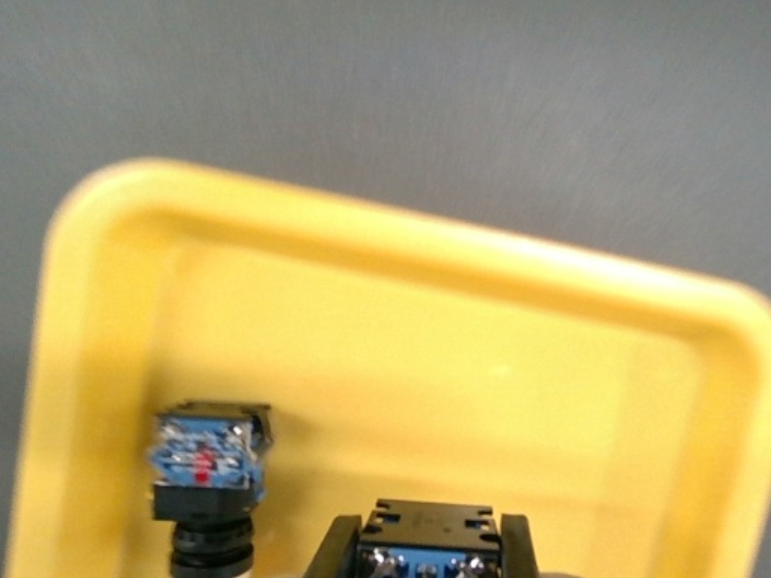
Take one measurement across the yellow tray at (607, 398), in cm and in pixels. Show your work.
Physical size ~ 26.6 cm
Opposite edges: (26, 420), (765, 512)
Apparent size = sqrt((765 - 26)**2 + (512 - 420)**2) = 745 px
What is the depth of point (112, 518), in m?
0.224
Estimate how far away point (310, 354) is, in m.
0.228
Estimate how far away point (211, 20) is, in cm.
21.2
